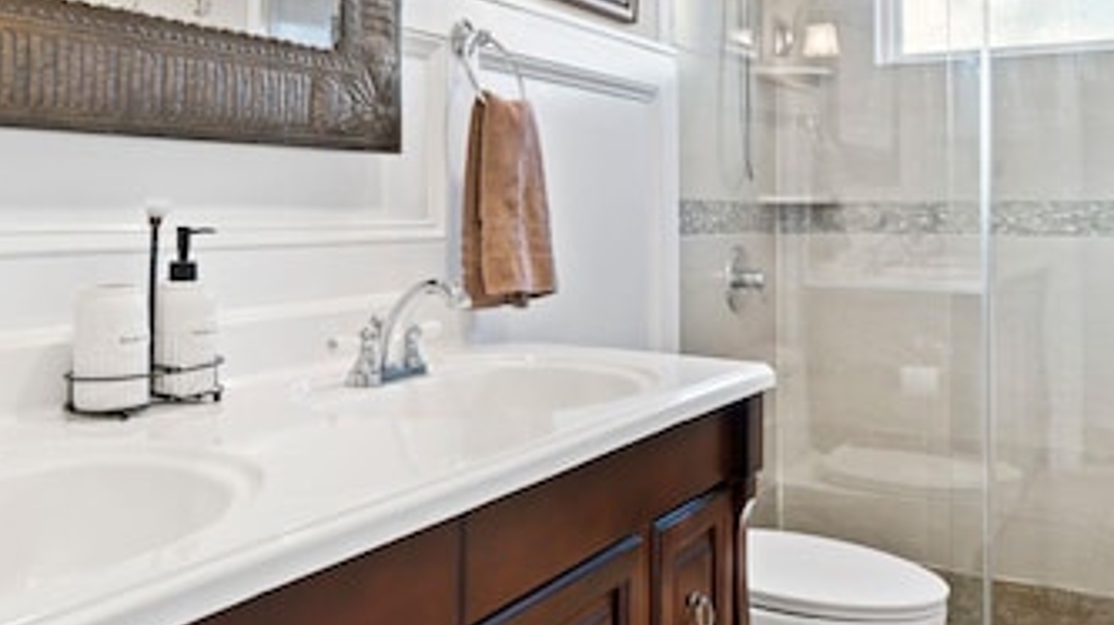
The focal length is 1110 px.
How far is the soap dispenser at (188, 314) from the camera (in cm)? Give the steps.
Opposite edges: (188, 225), (188, 403)
Physical size ≈ 20.2 cm
Size in pixels = 403 − 225 = 178 px
Depth = focal length × physical size / size in pixels = 1110 × 20.2 / 178 = 126.0 cm
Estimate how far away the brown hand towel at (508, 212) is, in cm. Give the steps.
Opposite edges: (503, 95), (510, 307)
Physical size ≈ 35.0 cm
Size in pixels = √((510 − 503)² + (307 − 95)²) = 212 px
Depth = focal length × physical size / size in pixels = 1110 × 35.0 / 212 = 183.3 cm
